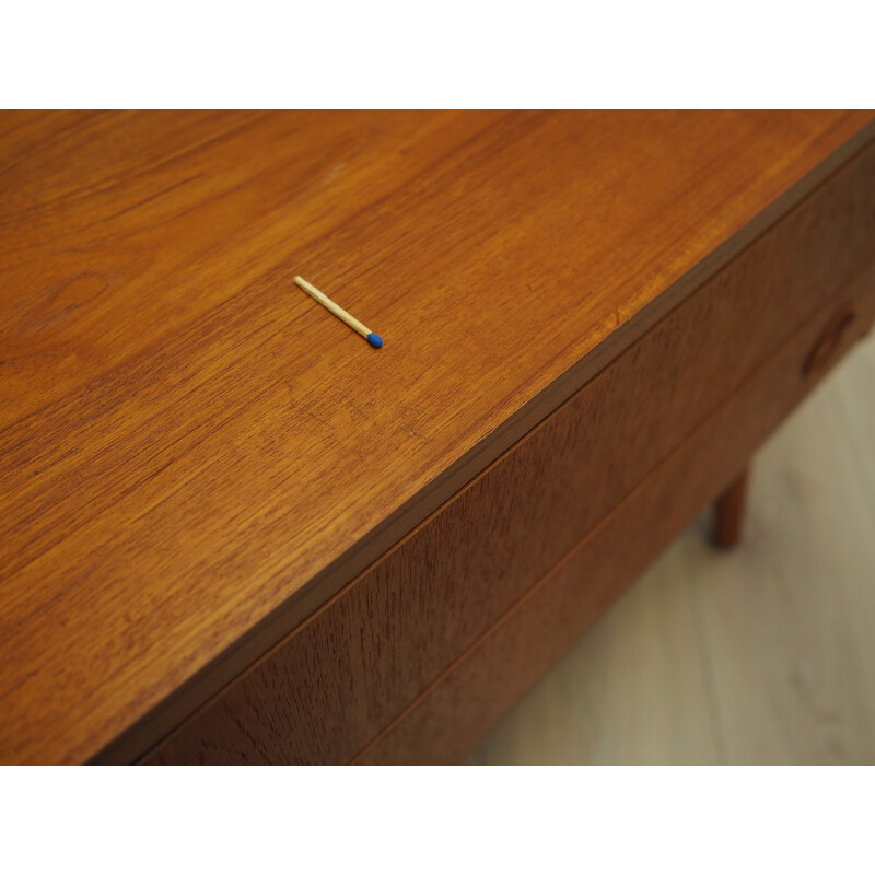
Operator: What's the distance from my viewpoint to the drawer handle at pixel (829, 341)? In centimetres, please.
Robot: 80.3 centimetres
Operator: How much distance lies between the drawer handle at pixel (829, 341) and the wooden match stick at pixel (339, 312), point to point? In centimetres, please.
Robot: 35.7 centimetres
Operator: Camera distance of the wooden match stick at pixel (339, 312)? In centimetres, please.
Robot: 57.9 centimetres
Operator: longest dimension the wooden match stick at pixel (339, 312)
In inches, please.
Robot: 1.9 inches
